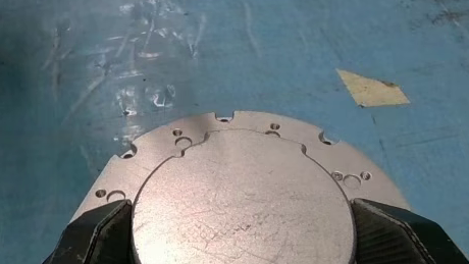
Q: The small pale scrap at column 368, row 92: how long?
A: 3 cm
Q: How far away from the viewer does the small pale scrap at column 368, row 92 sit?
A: 19 cm
